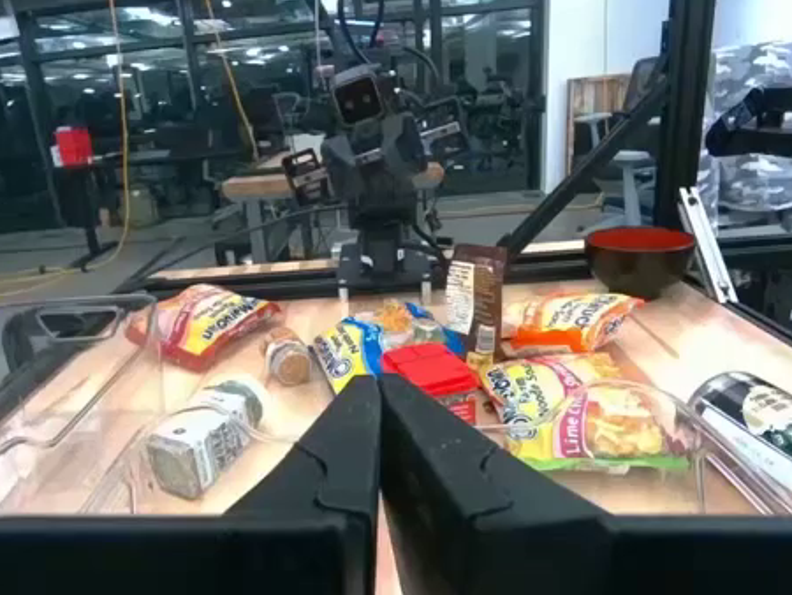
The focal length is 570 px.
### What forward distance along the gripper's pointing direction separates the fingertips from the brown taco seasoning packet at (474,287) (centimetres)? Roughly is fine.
Estimated 41 centimetres.

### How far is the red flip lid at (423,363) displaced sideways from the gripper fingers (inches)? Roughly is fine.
It comes to 2 inches to the right.

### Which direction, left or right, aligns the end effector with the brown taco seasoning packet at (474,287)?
Right for the brown taco seasoning packet at (474,287).

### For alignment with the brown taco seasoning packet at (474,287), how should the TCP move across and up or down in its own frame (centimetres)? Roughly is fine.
It's 12 centimetres to the right and 12 centimetres down in the gripper's frame.

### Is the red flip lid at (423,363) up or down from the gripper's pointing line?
In the gripper's frame, the vertical direction toward the red flip lid at (423,363) is down.

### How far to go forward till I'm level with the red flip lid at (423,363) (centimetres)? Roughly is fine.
26 centimetres from the fingertips.

